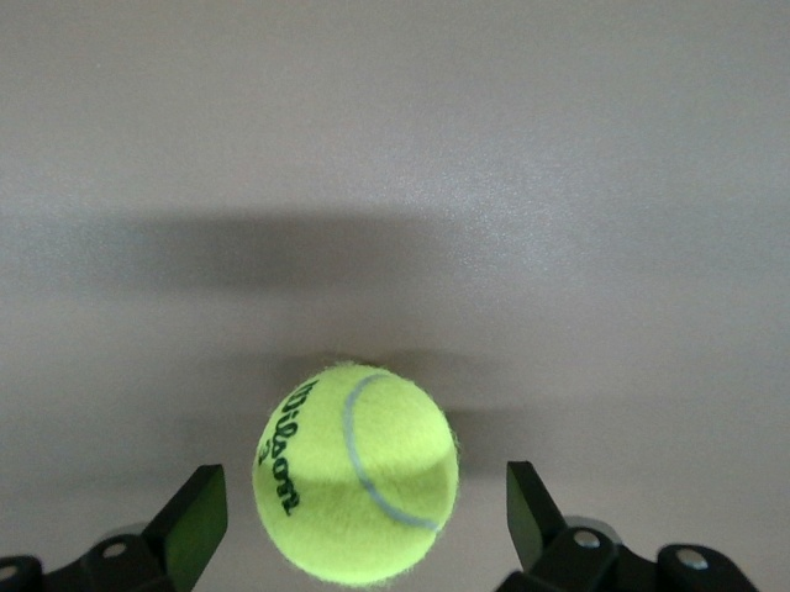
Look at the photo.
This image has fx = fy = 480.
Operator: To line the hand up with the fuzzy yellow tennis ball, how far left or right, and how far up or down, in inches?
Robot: 0.1 inches to the left, 0.6 inches up
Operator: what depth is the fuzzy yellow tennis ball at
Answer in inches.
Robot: About 5.3 inches
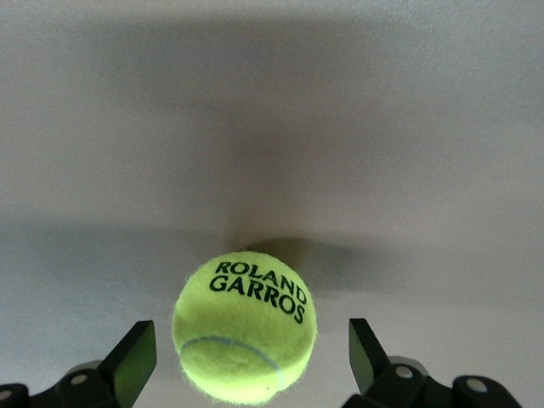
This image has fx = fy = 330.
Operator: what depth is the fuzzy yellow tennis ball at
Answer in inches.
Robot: About 5.0 inches
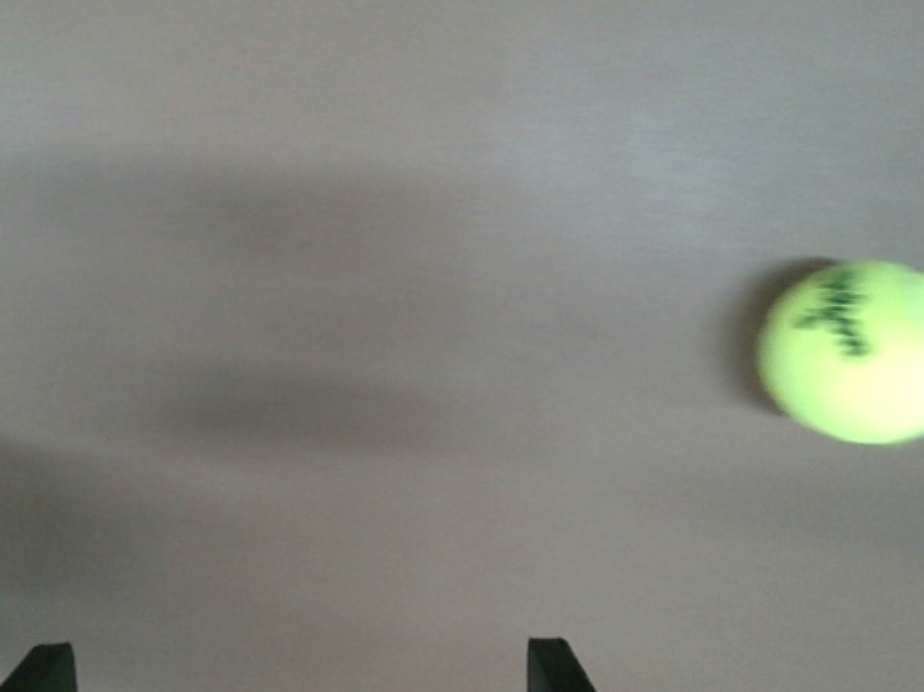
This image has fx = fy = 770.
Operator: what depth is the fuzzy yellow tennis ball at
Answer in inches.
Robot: About 10.4 inches
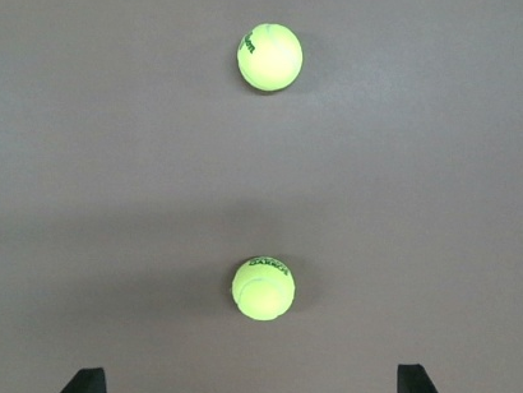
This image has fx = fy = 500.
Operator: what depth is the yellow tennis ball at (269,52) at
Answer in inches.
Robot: About 19.1 inches
